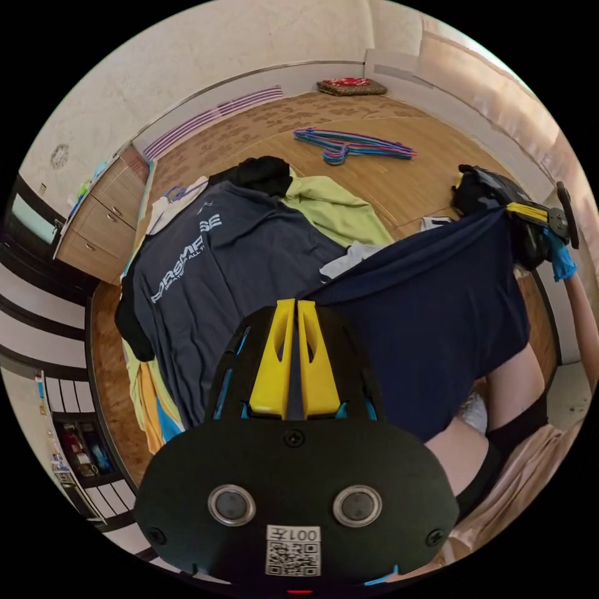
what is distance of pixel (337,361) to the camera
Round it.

8 centimetres

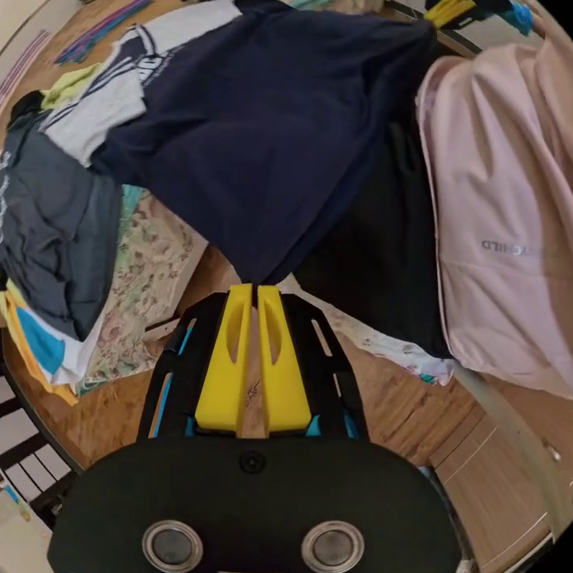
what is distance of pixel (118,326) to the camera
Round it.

41 centimetres

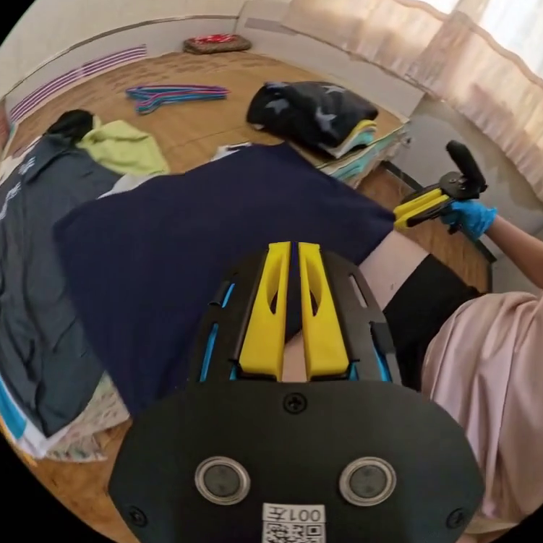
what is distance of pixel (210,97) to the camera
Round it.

56 centimetres

